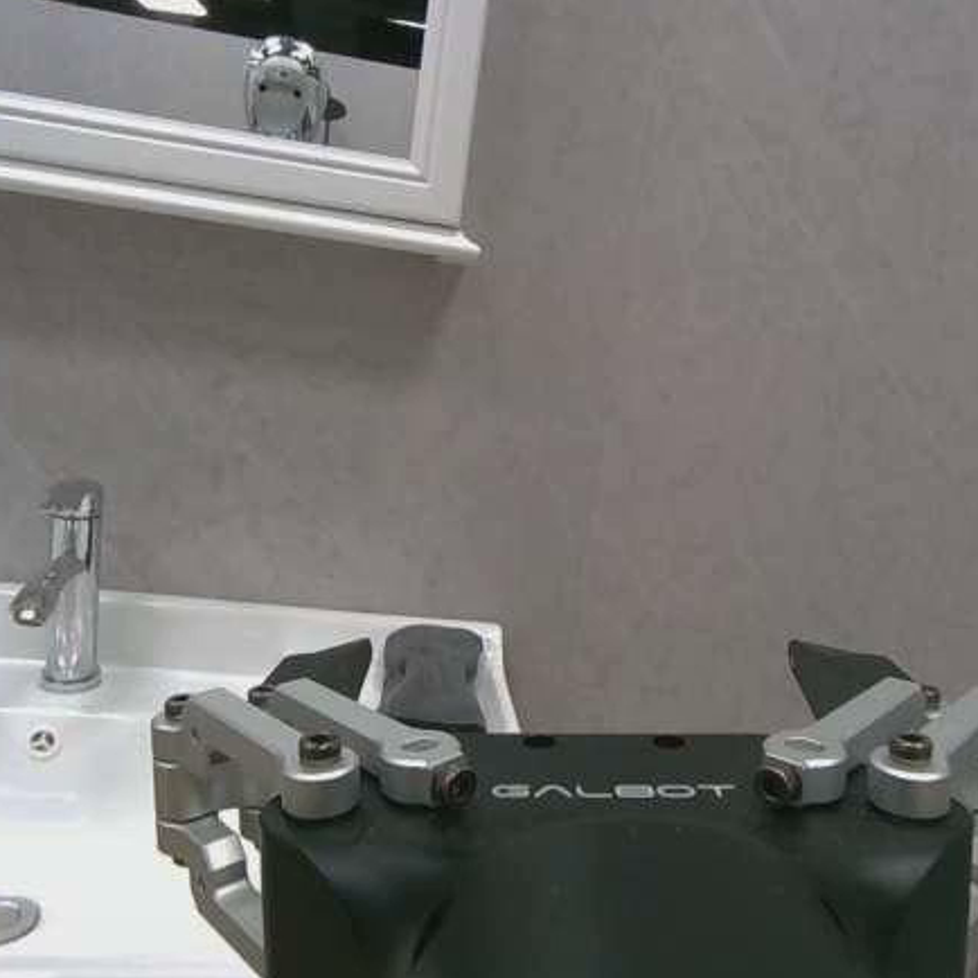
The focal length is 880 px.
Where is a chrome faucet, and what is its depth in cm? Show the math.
Location: (61, 596)
Edge pixels: (23, 586), (98, 587)
Span in the image = √((98 − 23)² + (587 − 586)²) = 75 px
True span ≈ 6.2 cm
Depth = focal length × true span / span in the image = 880 × 6.2 / 75 = 72.7 cm
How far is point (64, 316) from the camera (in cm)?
78.3
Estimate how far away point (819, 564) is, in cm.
90.7
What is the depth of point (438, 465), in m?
0.84
